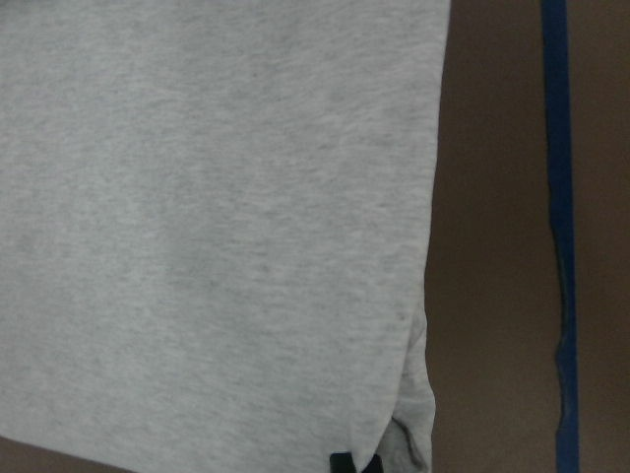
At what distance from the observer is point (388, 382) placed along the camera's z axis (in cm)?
18.0

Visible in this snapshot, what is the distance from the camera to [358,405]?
0.184m

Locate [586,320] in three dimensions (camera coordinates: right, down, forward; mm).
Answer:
(114, 36, 192)

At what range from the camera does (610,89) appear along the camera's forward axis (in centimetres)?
18.6

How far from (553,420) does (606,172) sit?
0.108 metres

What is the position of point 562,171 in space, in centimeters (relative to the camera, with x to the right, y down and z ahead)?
(10.4, -2.7, 19.2)

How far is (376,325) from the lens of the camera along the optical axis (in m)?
0.186

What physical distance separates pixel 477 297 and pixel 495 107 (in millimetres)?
83

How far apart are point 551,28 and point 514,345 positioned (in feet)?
0.445

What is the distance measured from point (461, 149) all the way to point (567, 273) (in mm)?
69

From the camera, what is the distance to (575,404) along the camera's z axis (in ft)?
0.639

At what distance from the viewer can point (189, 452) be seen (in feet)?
0.673

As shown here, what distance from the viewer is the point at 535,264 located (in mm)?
195

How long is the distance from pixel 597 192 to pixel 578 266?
3.2 cm

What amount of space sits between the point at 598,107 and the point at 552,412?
0.131m

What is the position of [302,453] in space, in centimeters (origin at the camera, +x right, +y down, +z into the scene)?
(-0.6, 9.2, 19.1)

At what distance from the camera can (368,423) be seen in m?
0.180

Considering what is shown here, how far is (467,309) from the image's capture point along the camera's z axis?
0.203 meters
